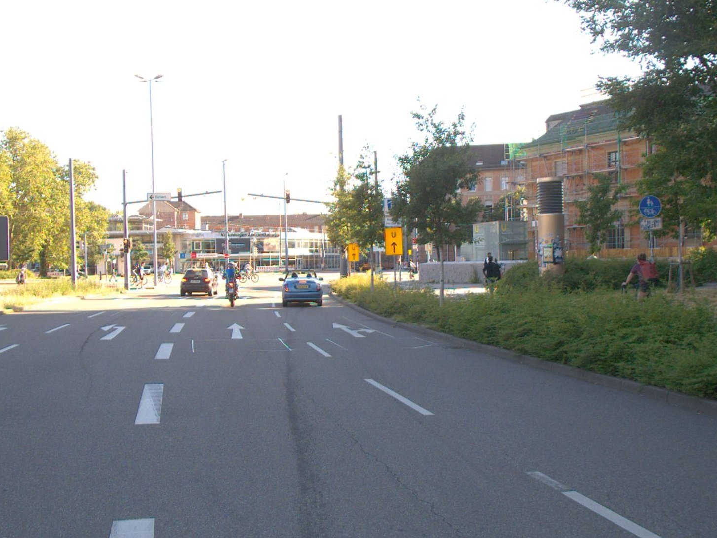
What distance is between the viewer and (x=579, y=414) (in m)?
8.66

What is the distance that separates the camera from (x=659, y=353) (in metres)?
9.56

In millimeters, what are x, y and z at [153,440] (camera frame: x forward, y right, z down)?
(7197, -1863, 1484)

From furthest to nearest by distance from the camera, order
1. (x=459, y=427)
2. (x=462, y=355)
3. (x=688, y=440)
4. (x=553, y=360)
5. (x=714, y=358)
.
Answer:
1. (x=462, y=355)
2. (x=553, y=360)
3. (x=714, y=358)
4. (x=459, y=427)
5. (x=688, y=440)

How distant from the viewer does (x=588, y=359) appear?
11.5 metres

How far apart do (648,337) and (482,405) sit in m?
2.90

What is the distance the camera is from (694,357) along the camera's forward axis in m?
9.39

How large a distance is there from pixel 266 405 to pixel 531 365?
18.0ft

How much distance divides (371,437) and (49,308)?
2547cm

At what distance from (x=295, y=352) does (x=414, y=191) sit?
6.41 metres

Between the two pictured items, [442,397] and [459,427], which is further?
[442,397]

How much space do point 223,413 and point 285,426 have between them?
1.08 metres

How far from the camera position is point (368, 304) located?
93.6 ft

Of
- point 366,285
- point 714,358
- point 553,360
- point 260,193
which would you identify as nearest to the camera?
point 714,358

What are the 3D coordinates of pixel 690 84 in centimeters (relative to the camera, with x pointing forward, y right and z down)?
(918, 376, -198)

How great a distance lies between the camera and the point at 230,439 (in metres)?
7.29

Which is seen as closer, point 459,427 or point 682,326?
point 459,427

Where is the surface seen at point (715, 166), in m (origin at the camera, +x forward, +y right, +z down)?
(9.80, 4.31, -1.18)

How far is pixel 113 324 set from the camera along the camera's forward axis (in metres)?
22.5

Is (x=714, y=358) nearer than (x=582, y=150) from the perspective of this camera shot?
Yes

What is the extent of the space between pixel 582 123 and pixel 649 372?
5735 cm

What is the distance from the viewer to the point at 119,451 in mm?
6793

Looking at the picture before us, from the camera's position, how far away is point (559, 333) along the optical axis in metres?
12.7
